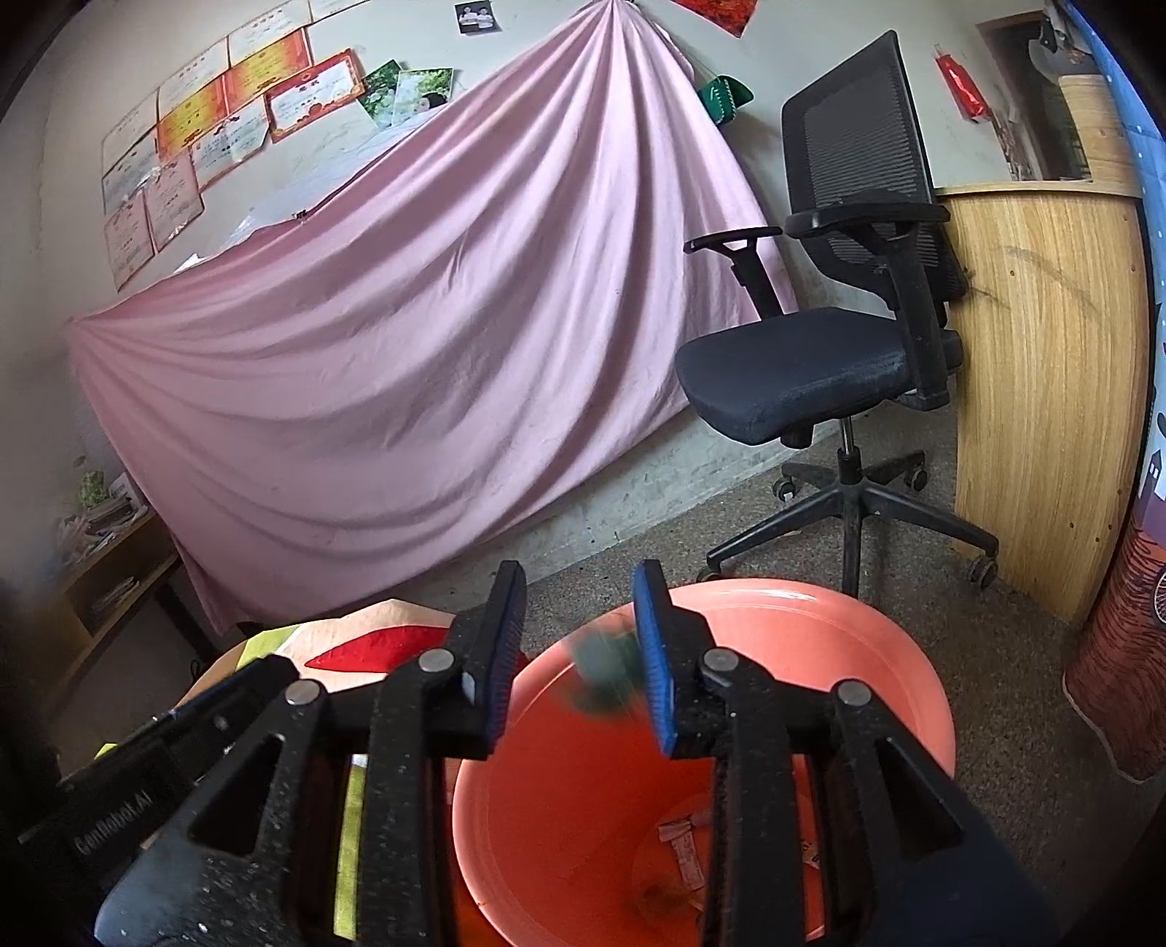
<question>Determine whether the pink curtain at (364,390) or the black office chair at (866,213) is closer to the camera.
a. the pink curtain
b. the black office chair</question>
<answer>b</answer>
